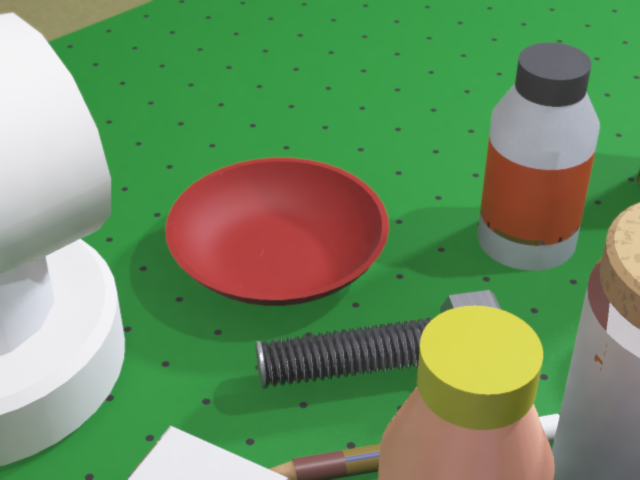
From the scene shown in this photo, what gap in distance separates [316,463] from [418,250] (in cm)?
14.0

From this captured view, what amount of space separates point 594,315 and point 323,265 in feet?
0.641

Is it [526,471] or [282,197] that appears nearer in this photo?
[526,471]

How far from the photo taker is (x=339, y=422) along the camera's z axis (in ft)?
1.397

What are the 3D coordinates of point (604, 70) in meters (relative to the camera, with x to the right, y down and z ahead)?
(0.165, -0.098, 0.625)

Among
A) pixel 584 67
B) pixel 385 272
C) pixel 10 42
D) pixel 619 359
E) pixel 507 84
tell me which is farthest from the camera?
pixel 507 84

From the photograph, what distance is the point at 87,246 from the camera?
45.7cm

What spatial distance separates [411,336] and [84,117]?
154 mm

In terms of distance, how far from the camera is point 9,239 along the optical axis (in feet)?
1.207

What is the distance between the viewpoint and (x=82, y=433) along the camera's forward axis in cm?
42.2

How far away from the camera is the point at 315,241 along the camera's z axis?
0.503 metres

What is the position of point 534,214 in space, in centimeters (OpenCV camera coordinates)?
(9.4, -1.1, 47.3)

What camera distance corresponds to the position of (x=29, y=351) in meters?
0.407

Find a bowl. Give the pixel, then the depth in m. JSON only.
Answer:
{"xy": [277, 230], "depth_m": 0.509}

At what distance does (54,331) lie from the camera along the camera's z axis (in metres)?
0.415

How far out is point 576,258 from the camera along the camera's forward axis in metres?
0.500

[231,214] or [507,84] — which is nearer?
[231,214]

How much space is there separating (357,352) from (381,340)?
11mm
